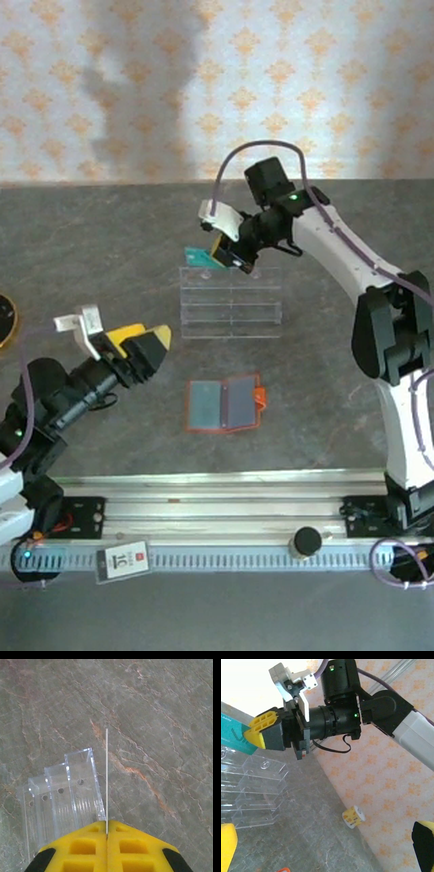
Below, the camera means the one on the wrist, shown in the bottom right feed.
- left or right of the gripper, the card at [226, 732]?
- To line up with the card at [226, 732], the gripper must shift left.
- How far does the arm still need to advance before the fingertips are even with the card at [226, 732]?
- The card at [226, 732] lies ahead of the gripper tips, along the gripper axis, by 195 mm.
